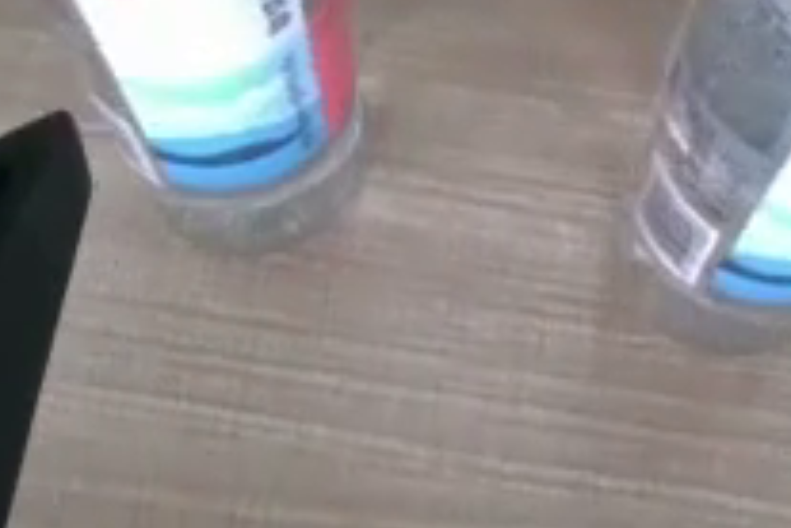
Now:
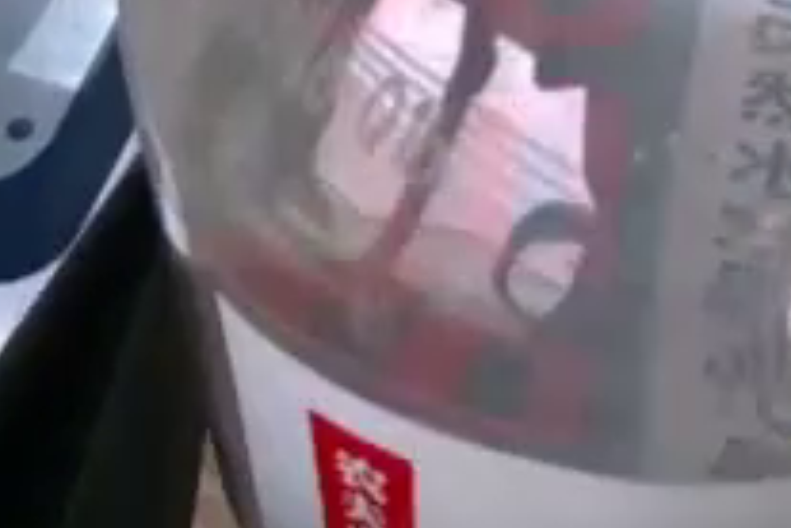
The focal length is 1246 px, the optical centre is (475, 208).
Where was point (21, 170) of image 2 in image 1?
out of view
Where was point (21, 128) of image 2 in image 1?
out of view
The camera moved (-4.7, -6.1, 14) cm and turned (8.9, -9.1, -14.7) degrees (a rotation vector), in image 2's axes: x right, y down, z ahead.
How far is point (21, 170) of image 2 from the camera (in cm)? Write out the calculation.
Same point in image 1: out of view, so can't triangulate
Estimated depth ≈ 16.8 cm
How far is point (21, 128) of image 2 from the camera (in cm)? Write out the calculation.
Same point in image 1: out of view, so can't triangulate
Estimated depth ≈ 17.5 cm
